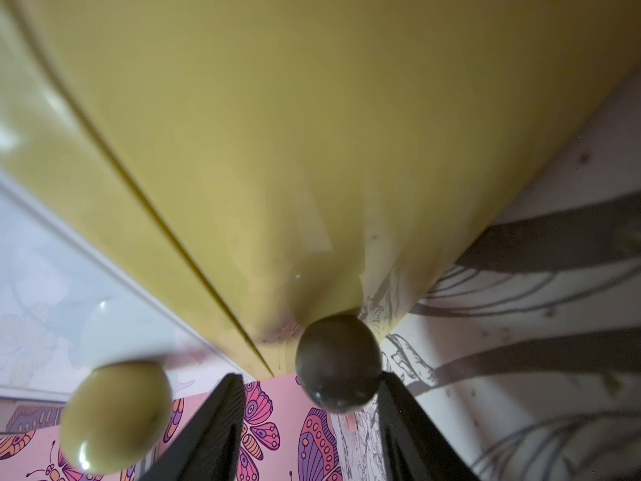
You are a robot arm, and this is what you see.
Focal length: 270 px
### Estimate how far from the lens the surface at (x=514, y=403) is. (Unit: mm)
69

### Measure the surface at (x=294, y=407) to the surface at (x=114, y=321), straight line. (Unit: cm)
66.3

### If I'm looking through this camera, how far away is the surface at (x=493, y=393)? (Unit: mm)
76

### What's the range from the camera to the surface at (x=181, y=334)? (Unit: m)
0.074

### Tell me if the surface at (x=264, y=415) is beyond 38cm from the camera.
Yep.

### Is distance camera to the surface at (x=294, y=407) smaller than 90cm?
Yep.

